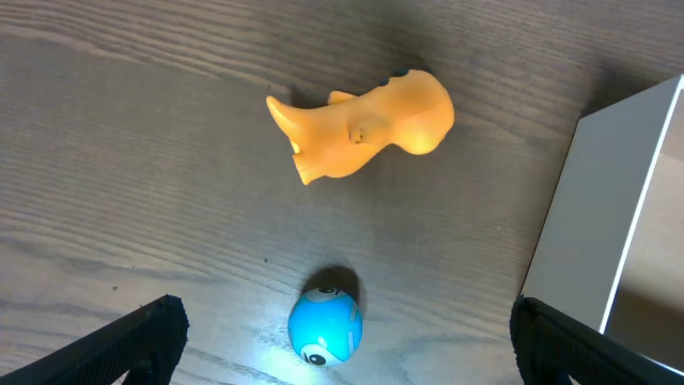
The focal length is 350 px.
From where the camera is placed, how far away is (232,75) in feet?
1.076

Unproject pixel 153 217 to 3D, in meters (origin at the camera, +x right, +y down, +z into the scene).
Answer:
(-0.174, 0.022, 0.314)

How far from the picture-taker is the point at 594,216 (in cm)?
26.1

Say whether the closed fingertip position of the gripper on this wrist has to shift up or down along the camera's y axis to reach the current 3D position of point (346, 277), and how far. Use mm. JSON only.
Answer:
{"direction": "down", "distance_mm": 42}

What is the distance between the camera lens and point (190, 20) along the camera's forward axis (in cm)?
33.2

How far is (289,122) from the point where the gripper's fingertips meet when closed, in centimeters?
19.4

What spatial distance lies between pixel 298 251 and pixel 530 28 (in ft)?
1.017

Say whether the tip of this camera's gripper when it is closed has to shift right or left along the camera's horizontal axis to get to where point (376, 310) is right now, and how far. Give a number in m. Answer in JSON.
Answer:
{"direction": "right", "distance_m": 0.030}

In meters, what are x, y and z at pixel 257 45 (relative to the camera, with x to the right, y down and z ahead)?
(-0.084, -0.141, 0.331)

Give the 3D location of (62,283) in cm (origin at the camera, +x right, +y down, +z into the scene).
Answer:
(-25.3, 8.1, 30.8)

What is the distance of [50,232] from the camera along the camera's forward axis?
312 millimetres

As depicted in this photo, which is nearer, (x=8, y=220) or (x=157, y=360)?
(x=157, y=360)

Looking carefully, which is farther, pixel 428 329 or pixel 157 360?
pixel 428 329

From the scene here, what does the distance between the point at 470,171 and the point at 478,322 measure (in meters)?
0.137

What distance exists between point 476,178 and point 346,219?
0.126 meters

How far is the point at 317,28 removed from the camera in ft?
1.093

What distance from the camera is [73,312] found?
306 mm

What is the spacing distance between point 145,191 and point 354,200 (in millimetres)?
191

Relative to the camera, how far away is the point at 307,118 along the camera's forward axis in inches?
10.45

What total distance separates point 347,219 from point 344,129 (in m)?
0.091

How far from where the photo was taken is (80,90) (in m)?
0.324

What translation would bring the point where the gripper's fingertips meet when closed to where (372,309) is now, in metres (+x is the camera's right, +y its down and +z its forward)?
(0.026, 0.070, 0.215)

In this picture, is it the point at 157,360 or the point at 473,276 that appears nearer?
the point at 157,360

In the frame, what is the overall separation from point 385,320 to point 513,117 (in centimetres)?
22.4

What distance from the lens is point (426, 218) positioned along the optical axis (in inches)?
12.53
